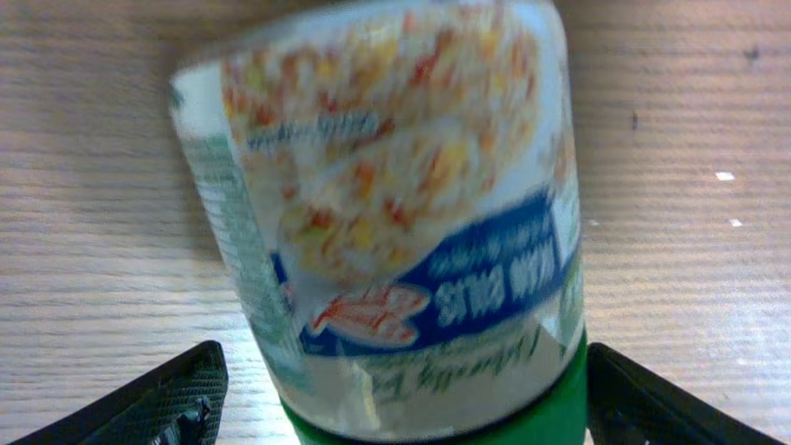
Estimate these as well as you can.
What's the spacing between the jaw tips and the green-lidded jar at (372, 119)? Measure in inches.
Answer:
2.3
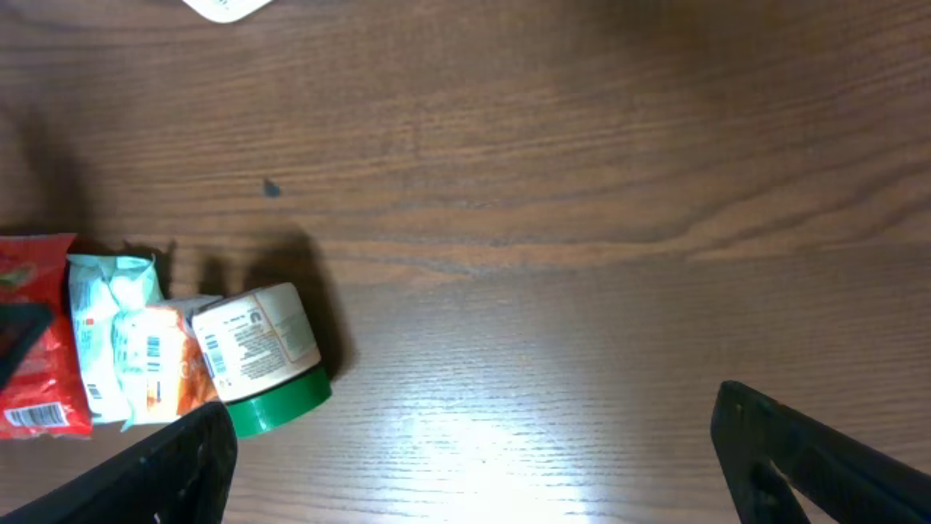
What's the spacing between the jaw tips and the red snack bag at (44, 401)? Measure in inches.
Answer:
16.1
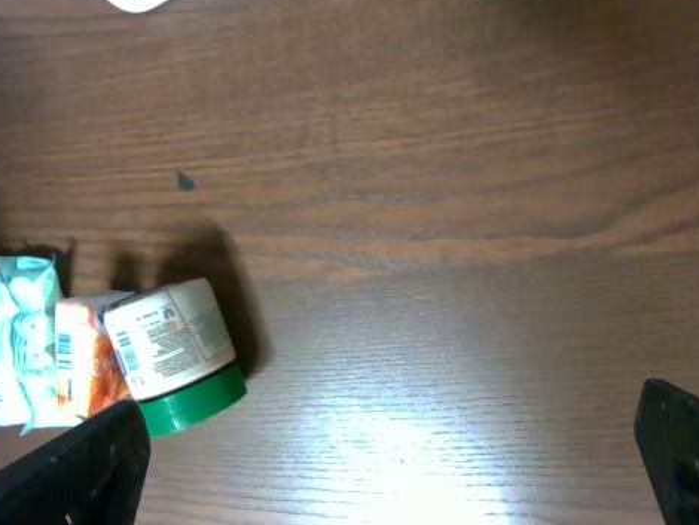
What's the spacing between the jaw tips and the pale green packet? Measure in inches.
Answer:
14.2
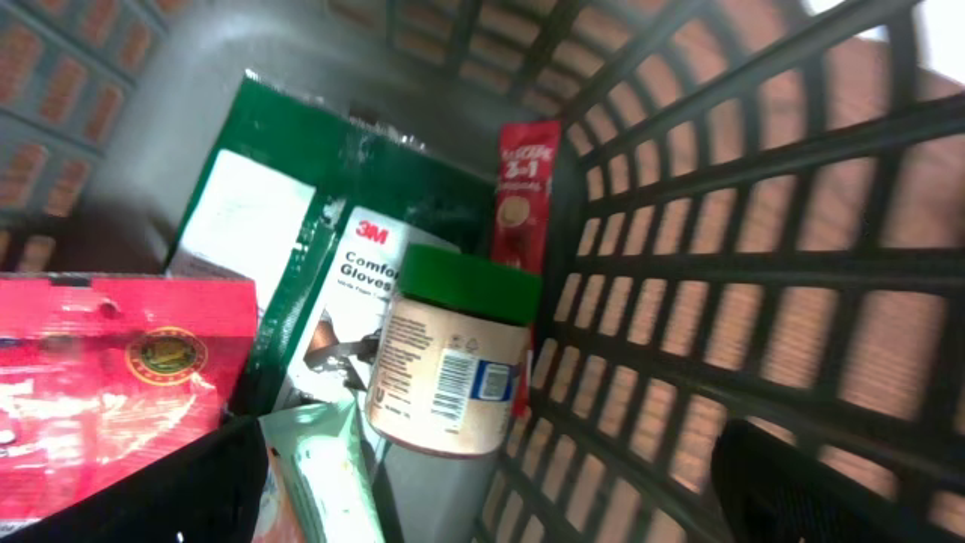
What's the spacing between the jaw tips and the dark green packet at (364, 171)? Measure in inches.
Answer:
7.4
